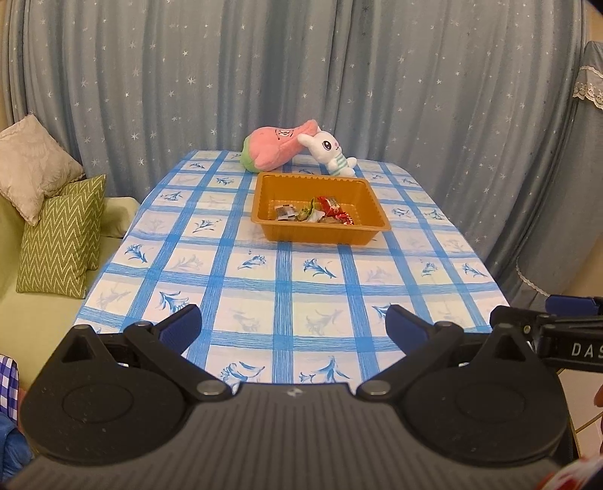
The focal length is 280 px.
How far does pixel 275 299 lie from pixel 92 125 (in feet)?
3.633

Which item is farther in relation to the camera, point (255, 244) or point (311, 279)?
point (255, 244)

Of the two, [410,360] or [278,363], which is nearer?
[410,360]

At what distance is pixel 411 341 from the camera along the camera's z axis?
104 mm

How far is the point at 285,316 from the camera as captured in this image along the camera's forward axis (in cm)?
41.1

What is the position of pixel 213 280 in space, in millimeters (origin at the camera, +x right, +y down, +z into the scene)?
(-135, 71, 456)

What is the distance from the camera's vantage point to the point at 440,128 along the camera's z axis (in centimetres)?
94.7

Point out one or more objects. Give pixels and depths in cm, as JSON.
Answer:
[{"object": "white rabbit", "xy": [332, 150], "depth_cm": 75.4}]

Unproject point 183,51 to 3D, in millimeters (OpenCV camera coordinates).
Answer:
(-386, -658, 771)

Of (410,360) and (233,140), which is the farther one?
(233,140)

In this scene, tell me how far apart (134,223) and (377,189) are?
26.09 inches

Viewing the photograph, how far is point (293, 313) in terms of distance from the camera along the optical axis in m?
0.418

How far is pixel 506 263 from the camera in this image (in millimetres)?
1327

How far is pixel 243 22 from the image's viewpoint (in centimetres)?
72.7

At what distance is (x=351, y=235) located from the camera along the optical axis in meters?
0.542

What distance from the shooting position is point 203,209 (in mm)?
632

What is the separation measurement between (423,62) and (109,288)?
1171 mm

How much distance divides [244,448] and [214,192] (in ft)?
2.318
